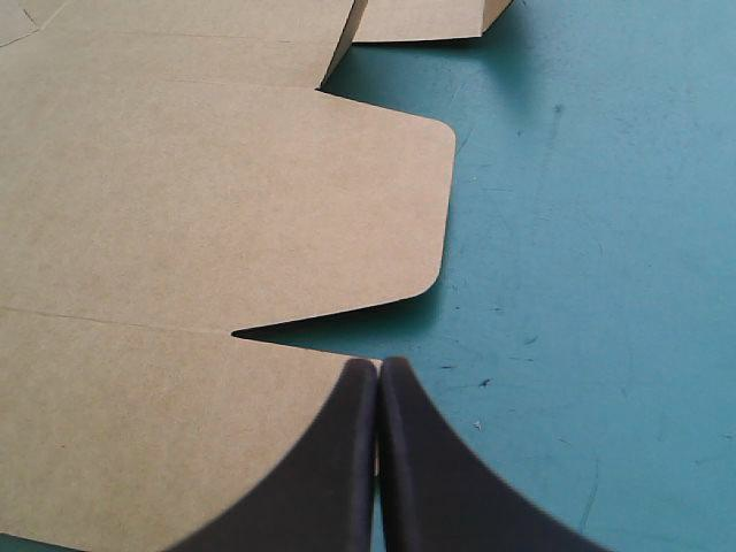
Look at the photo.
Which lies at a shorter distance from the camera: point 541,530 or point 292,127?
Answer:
Point 541,530, I think.
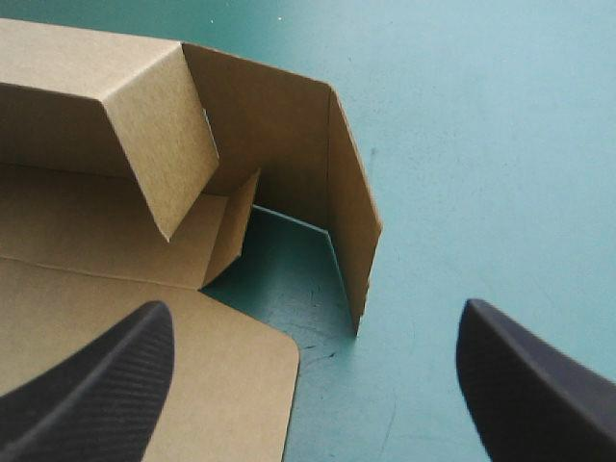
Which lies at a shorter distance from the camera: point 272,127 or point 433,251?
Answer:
Point 272,127, I think.
